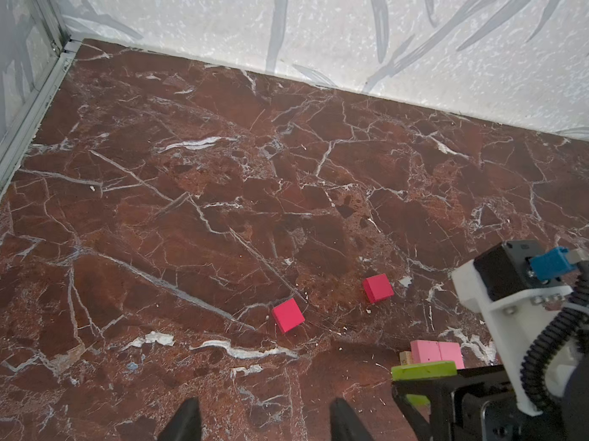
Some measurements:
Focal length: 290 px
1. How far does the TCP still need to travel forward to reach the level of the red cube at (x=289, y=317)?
8.5 inches
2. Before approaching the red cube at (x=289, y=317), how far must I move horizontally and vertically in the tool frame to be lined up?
right by 1.1 inches, down by 5.2 inches
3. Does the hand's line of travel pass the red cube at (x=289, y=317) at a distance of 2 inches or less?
no
